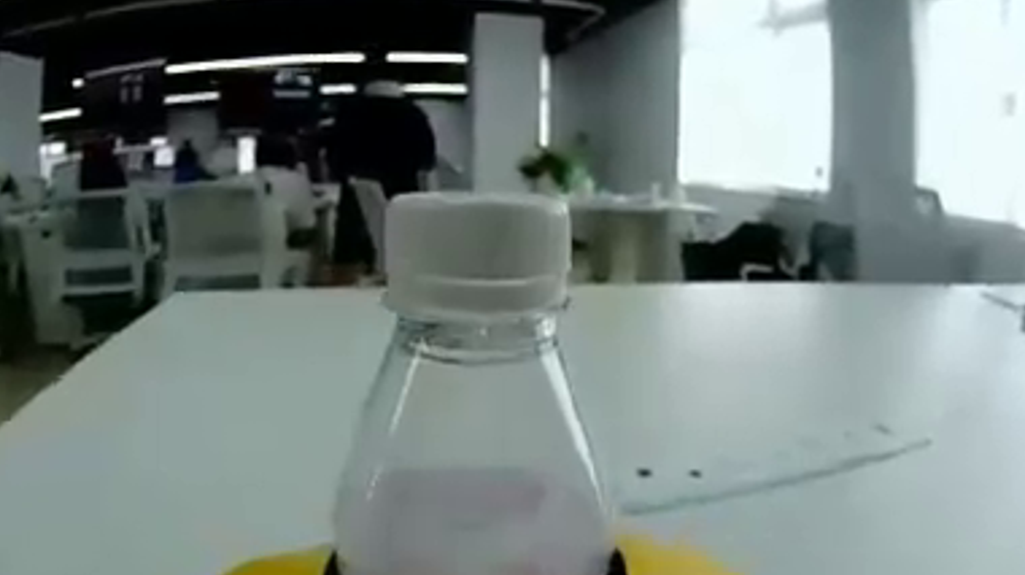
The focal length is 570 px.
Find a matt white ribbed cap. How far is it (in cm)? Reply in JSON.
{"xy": [467, 252], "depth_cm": 8.9}
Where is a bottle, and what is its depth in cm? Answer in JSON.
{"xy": [467, 519], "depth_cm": 8.7}
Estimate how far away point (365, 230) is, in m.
2.265
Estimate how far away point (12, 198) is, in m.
2.476
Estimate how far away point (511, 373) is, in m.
0.093
